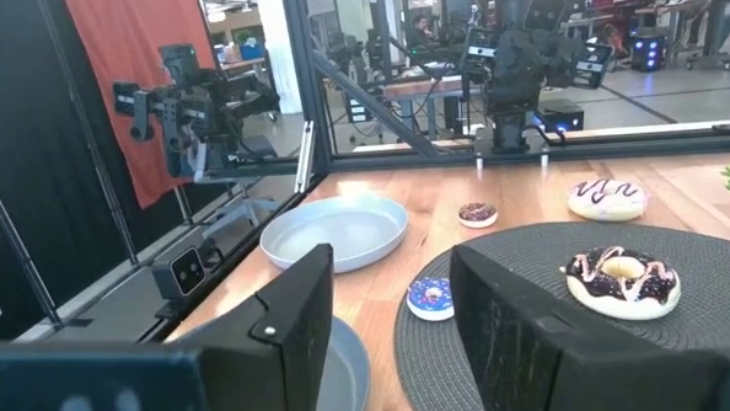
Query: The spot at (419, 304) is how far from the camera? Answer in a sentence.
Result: From where the picture was taken, the spot at (419, 304) is about 358 millimetres away.
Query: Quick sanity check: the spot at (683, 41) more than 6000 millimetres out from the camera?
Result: no
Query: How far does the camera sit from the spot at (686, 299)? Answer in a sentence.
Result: In this image, the depth of the spot at (686, 299) is roughly 333 millimetres.
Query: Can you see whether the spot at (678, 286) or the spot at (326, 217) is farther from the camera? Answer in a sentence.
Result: As for the spot at (678, 286) and the spot at (326, 217), the farther away is the spot at (326, 217).
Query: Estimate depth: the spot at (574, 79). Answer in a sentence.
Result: In camera coordinates, the spot at (574, 79) has a depth of 529 millimetres.
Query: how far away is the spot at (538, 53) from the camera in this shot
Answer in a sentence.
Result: From the viewpoint of this photo, the spot at (538, 53) is 520 millimetres away.
